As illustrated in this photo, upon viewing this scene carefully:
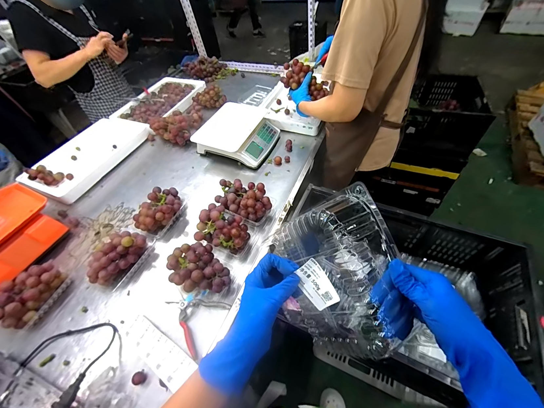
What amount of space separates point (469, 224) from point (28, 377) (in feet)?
7.85

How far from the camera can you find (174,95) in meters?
1.25

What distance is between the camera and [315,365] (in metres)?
1.13

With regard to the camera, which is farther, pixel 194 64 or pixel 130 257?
pixel 194 64

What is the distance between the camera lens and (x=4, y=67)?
1.79 metres

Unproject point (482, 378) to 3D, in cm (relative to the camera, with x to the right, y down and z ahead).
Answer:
(19.3, 16.0, 21.5)

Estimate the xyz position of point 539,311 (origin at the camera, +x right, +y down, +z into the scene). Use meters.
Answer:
(0.576, 0.232, 0.504)

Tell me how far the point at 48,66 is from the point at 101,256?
0.88 m

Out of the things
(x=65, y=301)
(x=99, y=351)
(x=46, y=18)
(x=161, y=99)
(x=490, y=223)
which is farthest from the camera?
(x=490, y=223)

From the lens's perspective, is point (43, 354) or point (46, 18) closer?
point (43, 354)

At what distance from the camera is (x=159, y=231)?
2.394ft

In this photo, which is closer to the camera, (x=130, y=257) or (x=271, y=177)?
(x=130, y=257)

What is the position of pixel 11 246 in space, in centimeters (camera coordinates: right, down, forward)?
(-73.3, 11.9, 66.0)

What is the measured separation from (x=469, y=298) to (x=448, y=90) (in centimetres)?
115.5

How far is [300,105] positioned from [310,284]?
70.7 centimetres

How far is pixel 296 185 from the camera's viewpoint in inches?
31.02

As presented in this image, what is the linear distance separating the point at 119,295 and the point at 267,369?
0.86 meters

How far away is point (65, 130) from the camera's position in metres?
2.02

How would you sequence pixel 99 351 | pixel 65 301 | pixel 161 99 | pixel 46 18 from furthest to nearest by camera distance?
pixel 161 99, pixel 46 18, pixel 65 301, pixel 99 351

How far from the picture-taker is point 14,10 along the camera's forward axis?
843mm

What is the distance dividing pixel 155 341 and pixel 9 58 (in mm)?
2610

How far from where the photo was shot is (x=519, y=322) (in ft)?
1.78

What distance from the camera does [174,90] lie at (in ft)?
4.21
